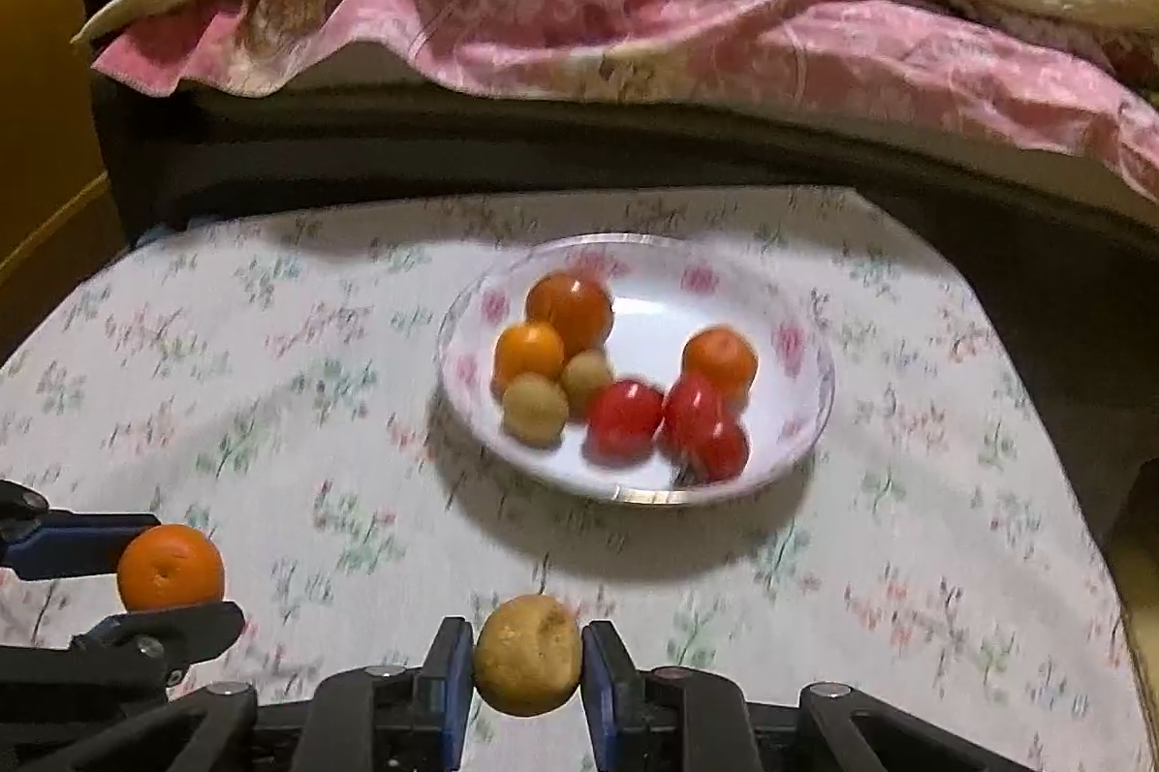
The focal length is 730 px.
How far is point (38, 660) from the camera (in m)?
0.113
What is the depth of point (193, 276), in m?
0.412
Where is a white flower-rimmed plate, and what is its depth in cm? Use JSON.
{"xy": [673, 289], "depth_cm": 37.2}
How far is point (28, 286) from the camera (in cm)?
72.8
